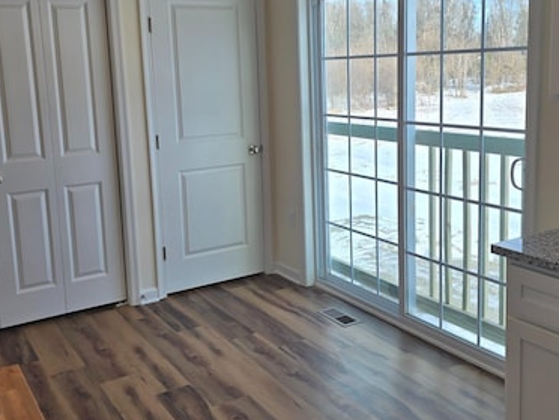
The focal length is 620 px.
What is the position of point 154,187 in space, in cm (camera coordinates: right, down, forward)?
(-81, -15, 408)

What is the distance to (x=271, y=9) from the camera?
4226mm

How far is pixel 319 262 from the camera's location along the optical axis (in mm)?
4352

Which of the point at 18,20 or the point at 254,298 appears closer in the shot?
the point at 18,20

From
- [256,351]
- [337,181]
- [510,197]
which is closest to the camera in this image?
[510,197]

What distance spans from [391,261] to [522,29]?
1.60 meters

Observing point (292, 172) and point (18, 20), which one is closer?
point (18, 20)

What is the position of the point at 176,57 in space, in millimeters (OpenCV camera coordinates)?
(-671, -993, 4015)

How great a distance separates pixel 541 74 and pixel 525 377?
48.2 inches

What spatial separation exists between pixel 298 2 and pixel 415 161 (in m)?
1.37

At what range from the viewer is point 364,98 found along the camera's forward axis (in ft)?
12.0

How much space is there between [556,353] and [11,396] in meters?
1.56

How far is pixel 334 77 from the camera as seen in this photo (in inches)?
154

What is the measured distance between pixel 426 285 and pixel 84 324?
6.73 ft

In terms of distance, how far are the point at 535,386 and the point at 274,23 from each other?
2987 mm

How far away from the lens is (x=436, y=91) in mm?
3135

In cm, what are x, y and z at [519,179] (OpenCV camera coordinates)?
(109, -14, 279)

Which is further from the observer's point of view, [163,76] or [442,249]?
[163,76]

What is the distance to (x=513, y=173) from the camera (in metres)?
2.80

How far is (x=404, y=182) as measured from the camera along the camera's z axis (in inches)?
136

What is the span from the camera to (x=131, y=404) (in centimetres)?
298

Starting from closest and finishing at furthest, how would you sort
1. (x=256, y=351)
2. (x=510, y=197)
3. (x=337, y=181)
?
(x=510, y=197), (x=256, y=351), (x=337, y=181)

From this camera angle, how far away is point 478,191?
3011 millimetres
